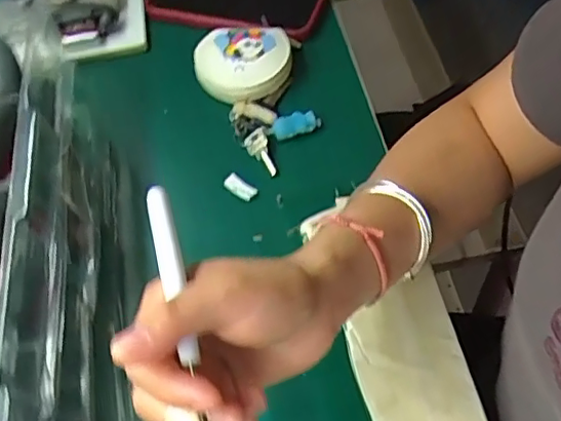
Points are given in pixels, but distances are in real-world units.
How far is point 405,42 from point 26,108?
2.264 feet

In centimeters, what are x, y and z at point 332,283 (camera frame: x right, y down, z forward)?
(2.5, 3.6, 29.0)

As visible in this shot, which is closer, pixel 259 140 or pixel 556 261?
pixel 556 261

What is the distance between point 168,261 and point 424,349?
0.180 meters

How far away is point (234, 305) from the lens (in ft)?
0.821

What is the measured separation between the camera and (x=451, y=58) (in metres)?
1.289

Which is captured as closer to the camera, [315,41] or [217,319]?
[217,319]

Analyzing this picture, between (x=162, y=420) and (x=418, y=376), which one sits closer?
(x=162, y=420)

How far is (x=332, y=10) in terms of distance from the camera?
55.2cm

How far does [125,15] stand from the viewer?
0.563 metres

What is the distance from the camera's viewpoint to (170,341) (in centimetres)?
23.9

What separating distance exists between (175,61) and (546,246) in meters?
0.417

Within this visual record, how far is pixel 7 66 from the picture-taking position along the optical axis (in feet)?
1.283

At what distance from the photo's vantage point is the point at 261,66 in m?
0.489

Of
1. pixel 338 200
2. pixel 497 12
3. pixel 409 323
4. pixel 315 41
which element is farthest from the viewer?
pixel 497 12

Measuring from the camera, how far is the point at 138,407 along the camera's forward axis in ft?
0.844

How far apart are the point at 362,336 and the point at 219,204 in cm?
14.6

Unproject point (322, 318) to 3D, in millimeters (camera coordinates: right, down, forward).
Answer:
(20, 52, 287)

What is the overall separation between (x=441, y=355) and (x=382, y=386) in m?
0.042

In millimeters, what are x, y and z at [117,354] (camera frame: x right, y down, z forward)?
(-64, 56, 233)

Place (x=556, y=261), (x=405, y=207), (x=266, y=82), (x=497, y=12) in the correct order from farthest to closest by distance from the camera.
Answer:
(x=497, y=12) → (x=266, y=82) → (x=405, y=207) → (x=556, y=261)

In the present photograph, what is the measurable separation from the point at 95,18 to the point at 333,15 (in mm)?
222

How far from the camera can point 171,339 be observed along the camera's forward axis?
0.239m
